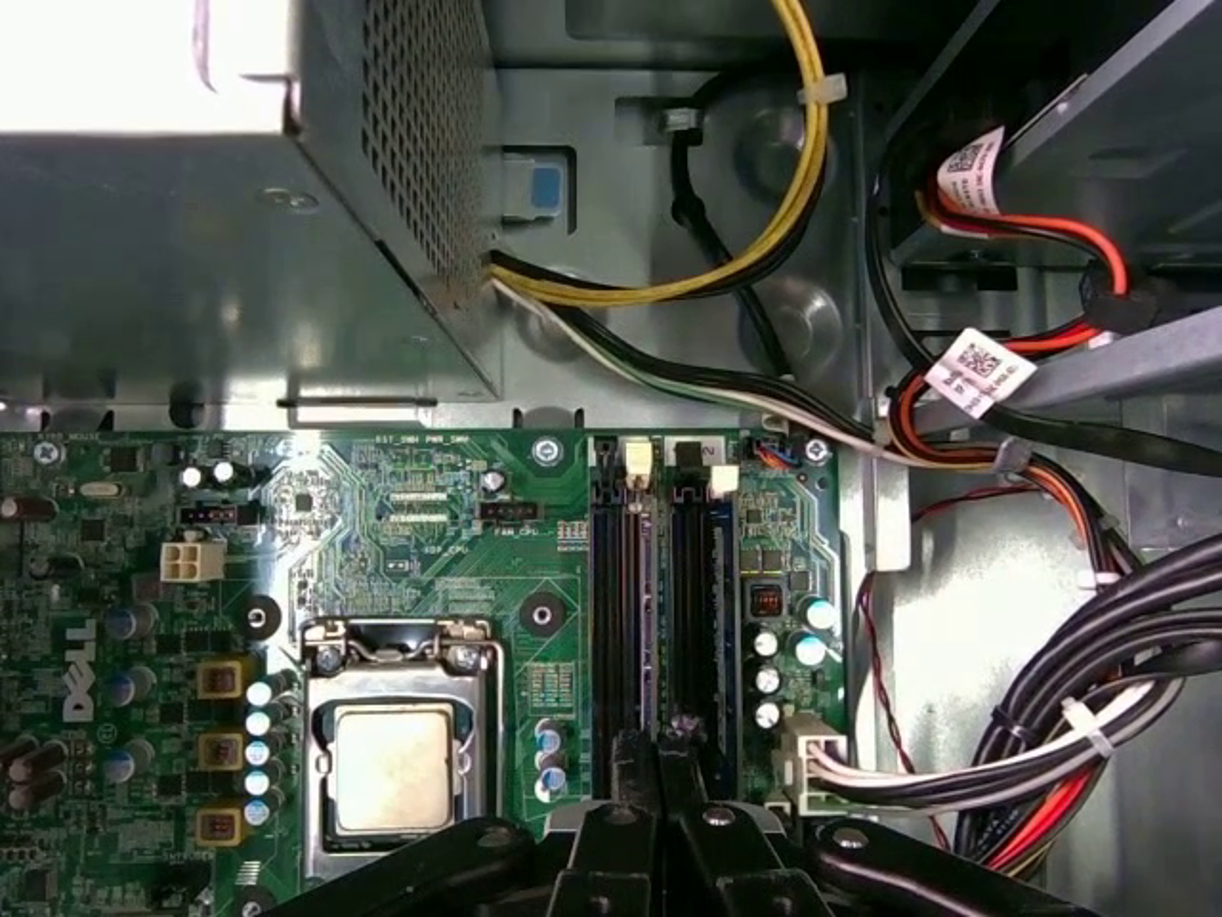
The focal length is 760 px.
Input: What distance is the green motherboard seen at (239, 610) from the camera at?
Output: About 200 mm
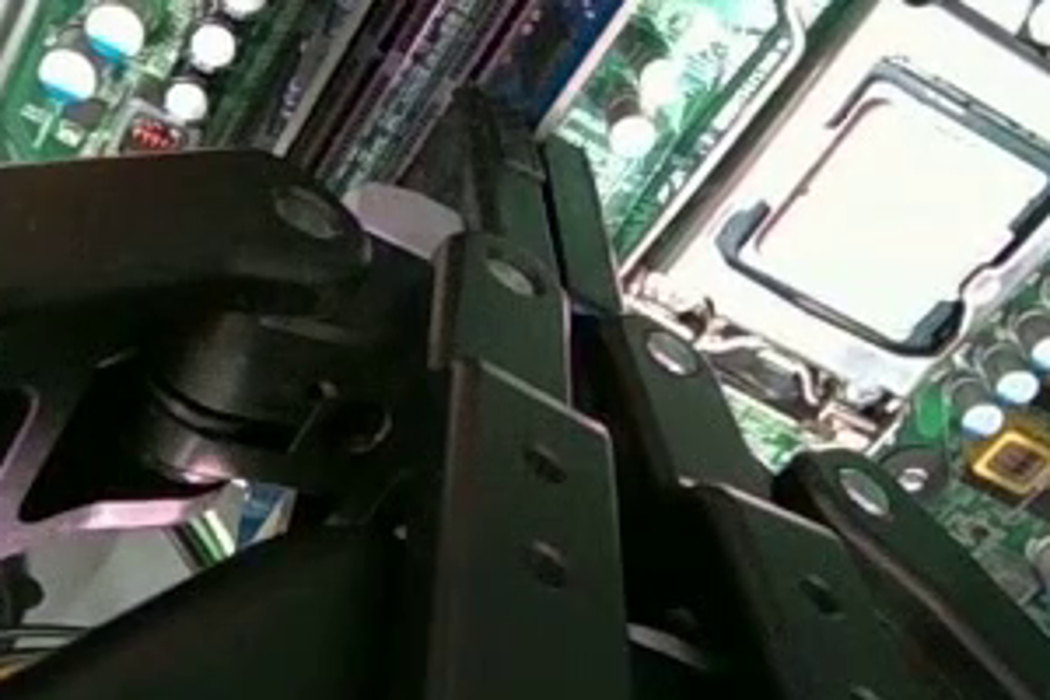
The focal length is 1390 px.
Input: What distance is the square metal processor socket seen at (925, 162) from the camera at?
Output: About 193 mm
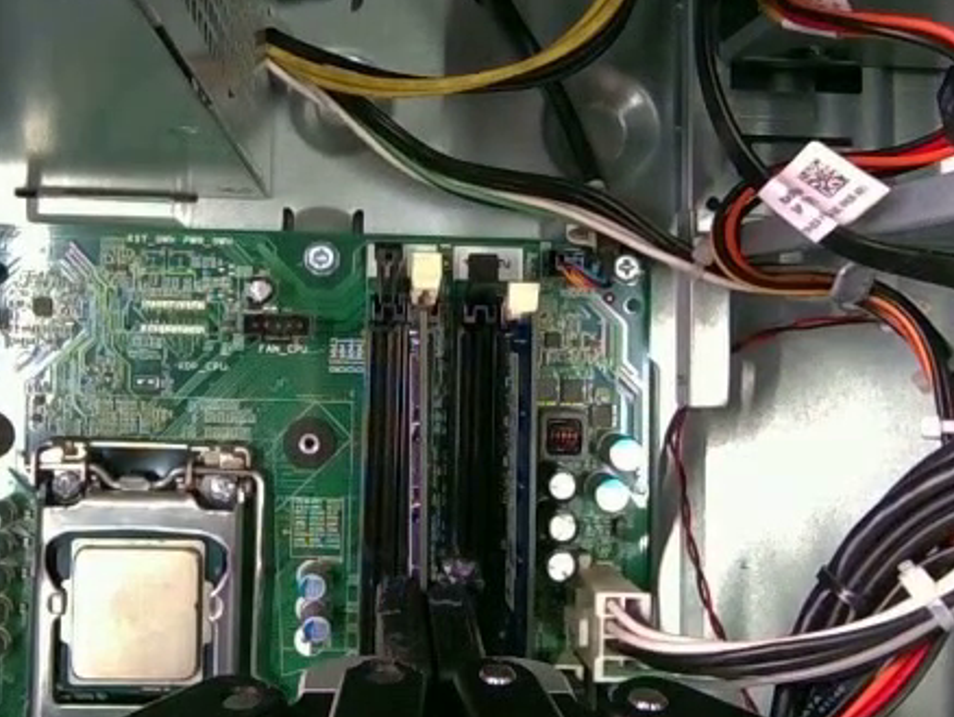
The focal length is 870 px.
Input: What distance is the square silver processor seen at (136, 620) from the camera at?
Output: About 195 mm
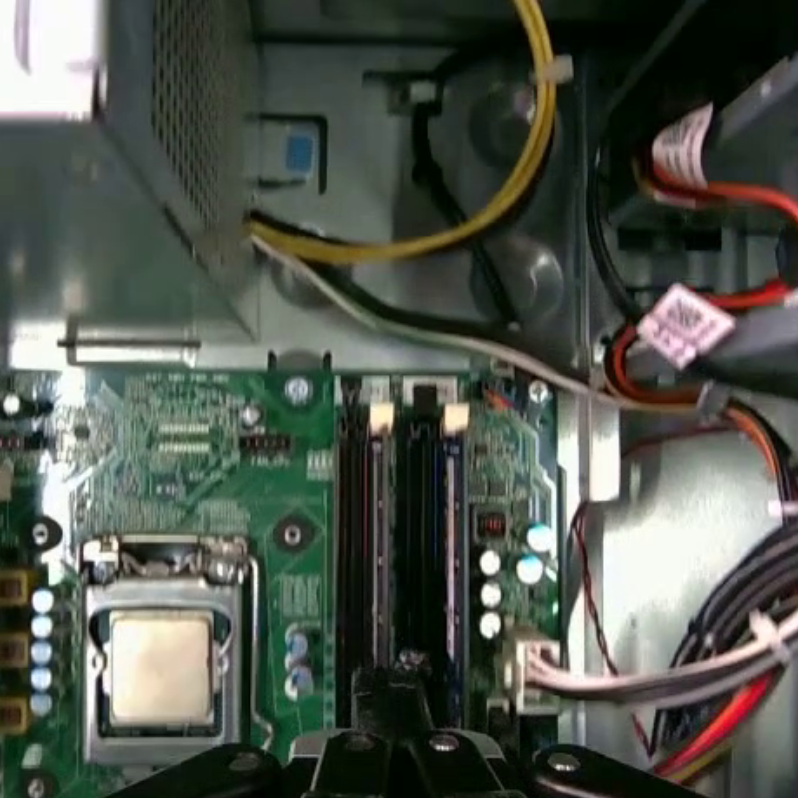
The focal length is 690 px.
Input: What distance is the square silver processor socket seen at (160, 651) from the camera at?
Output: About 201 mm
